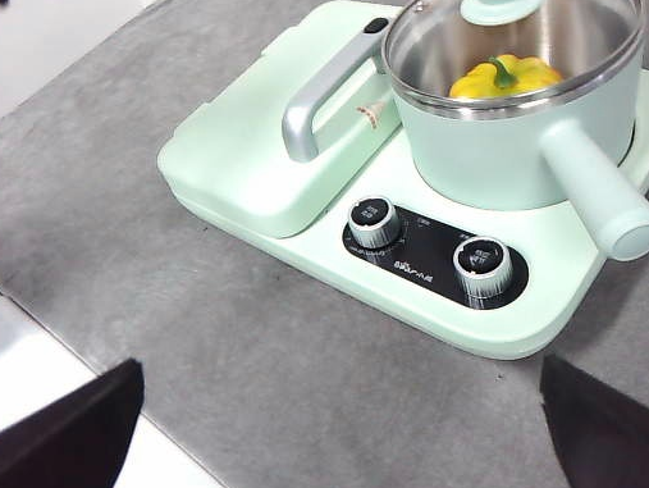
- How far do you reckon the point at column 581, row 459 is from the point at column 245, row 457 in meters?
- 0.319 metres.
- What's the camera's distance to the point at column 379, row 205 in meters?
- 0.391 metres.
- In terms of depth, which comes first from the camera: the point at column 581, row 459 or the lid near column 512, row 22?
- The point at column 581, row 459.
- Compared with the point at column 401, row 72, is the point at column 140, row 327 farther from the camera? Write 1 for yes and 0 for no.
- 1
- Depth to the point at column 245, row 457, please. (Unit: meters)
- 0.389 metres.
